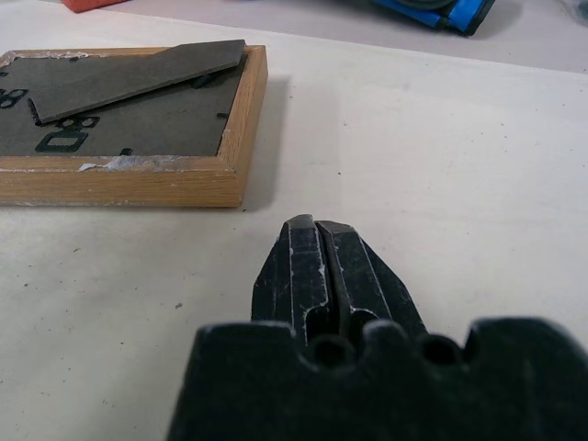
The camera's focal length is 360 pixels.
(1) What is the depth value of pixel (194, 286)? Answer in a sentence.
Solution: The distance from the camera to pixel (194, 286) is 130 mm.
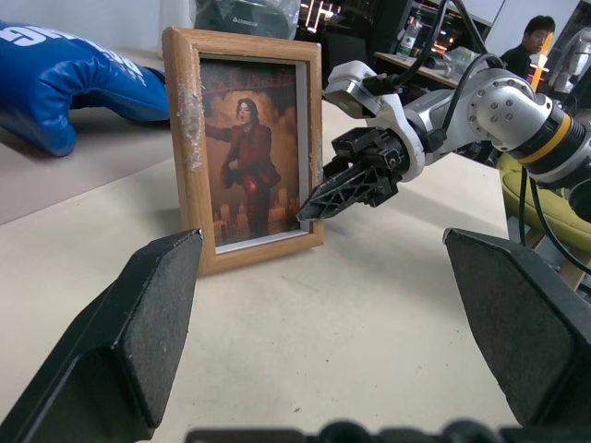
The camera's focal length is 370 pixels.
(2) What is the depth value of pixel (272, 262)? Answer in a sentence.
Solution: The distance from the camera to pixel (272, 262) is 290 mm.
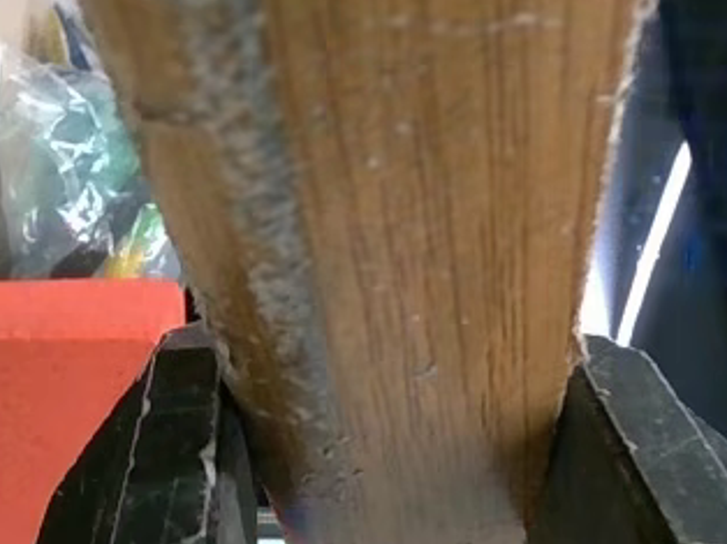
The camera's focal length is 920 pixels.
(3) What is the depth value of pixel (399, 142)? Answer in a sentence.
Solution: The distance from the camera to pixel (399, 142) is 62 mm.
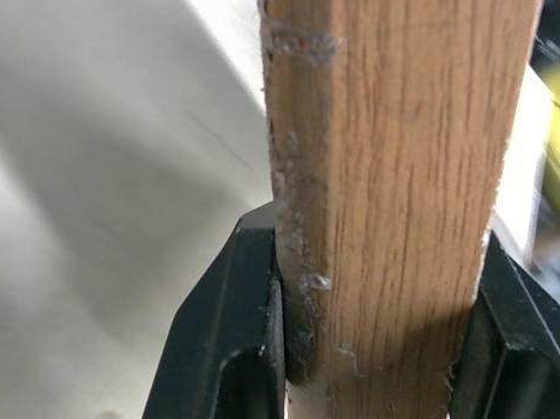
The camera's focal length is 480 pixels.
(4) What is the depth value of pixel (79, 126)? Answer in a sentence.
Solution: The distance from the camera to pixel (79, 126) is 153 mm.
